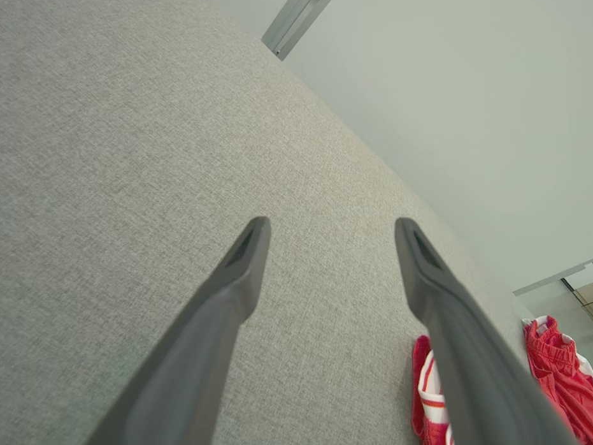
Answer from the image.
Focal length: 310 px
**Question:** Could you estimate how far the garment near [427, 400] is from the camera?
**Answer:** about 203 mm

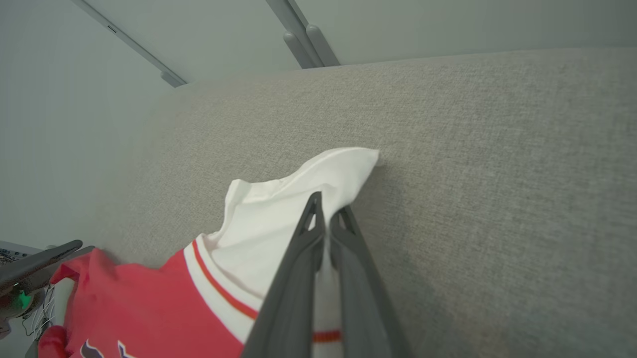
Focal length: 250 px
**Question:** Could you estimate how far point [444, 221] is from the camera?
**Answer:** about 110 mm

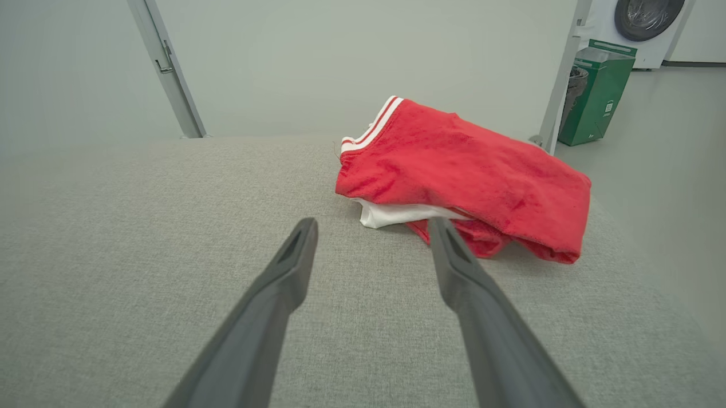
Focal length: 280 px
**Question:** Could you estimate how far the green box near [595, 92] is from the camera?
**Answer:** about 1201 mm

